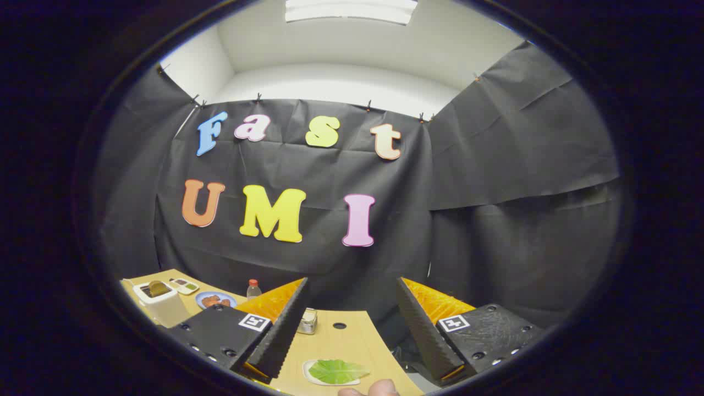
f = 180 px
[INFO] the surface at column 274, row 150 observed depth: 92.7cm.
[INFO] the surface at column 274, row 162 vs the surface at column 275, row 281 nearer: The surface at column 275, row 281.
[INFO] viewer distance to the surface at column 419, row 100: 113.2cm.
